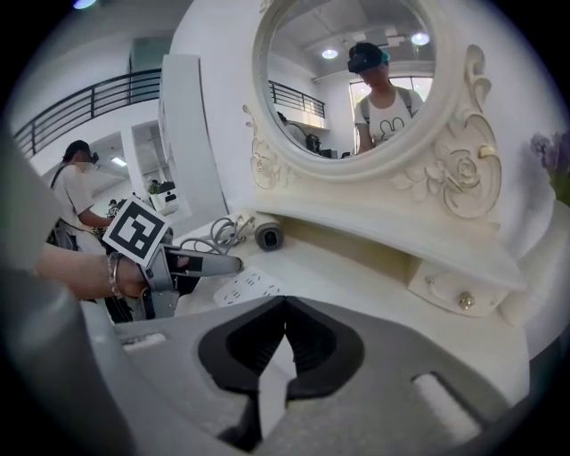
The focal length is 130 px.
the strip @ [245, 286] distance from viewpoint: 0.197m
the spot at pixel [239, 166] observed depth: 0.581m
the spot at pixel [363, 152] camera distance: 0.224m
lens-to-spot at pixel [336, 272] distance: 0.236m
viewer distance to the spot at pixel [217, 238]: 0.325m
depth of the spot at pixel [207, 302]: 0.197m
